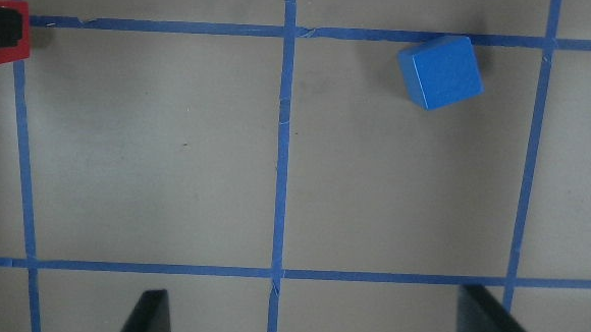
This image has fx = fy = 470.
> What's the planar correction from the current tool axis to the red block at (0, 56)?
left by 22.2 centimeters, up by 8.9 centimeters
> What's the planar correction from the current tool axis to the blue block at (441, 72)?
right by 12.3 centimeters, up by 7.7 centimeters
